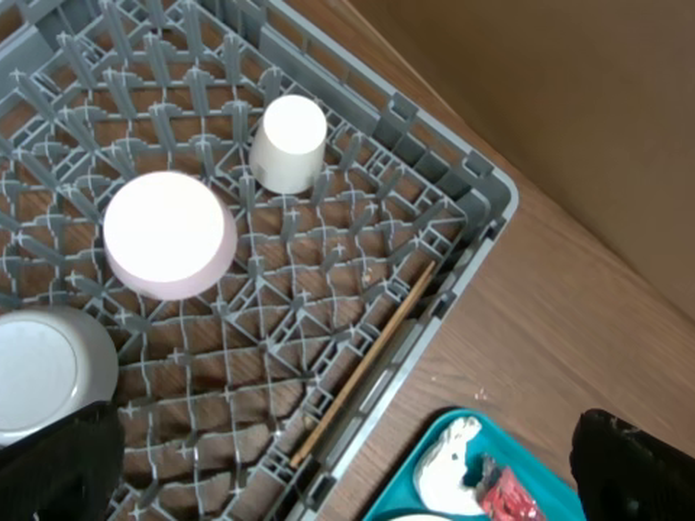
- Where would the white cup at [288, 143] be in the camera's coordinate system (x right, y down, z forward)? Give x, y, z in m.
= [-0.055, -0.105, 0.420]
